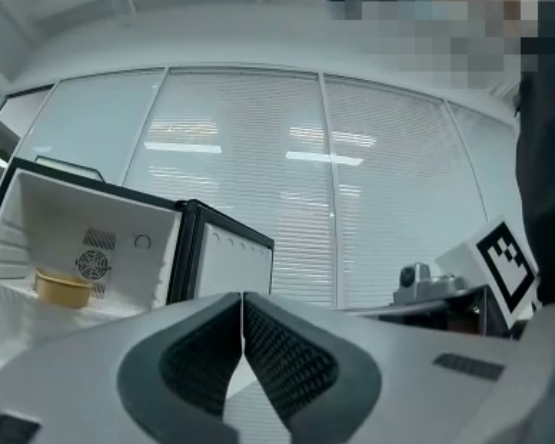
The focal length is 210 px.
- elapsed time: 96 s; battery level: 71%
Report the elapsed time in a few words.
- 96 s
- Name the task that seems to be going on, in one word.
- Storing
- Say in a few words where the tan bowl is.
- Inside the small fridge
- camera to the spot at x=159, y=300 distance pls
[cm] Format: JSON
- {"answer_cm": 39.6}
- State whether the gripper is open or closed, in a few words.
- Closed, fingertips touching
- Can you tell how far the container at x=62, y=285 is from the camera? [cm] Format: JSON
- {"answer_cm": 28.3}
